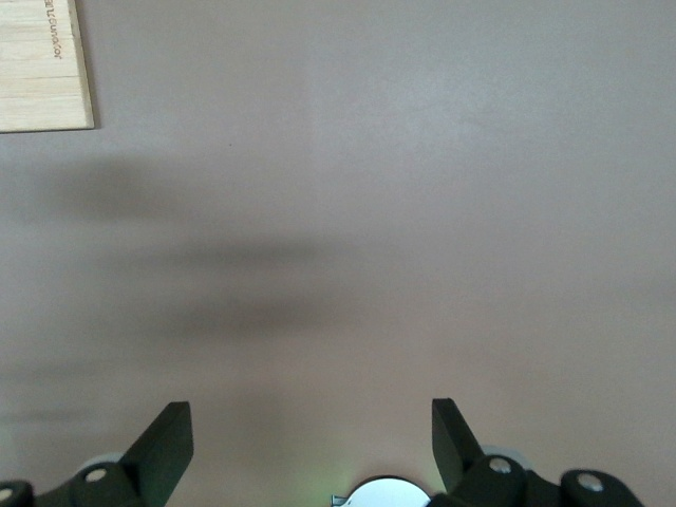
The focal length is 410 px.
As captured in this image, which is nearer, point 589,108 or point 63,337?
point 589,108

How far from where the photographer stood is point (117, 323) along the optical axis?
0.625 meters

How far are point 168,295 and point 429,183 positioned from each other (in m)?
0.413

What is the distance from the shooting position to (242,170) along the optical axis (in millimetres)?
564

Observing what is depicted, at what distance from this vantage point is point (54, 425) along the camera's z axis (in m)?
0.671

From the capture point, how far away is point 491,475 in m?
0.100

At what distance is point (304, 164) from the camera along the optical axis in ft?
1.827

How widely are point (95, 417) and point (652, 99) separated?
0.936 m

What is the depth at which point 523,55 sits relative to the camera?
1.681 ft

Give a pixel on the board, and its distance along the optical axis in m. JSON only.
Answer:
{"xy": [42, 63], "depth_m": 0.536}

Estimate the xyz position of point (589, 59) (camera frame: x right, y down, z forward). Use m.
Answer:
(0.314, -0.246, 0.509)

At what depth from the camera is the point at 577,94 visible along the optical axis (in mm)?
519

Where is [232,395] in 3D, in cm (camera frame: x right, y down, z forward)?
(-17.0, 22.1, 64.1)

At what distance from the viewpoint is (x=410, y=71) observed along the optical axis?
524 millimetres

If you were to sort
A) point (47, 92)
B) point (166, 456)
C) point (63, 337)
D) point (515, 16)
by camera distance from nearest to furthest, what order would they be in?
point (166, 456)
point (515, 16)
point (47, 92)
point (63, 337)

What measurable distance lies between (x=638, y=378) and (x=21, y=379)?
37.73 inches

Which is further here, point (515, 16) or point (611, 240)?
point (611, 240)

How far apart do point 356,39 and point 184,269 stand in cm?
39.7
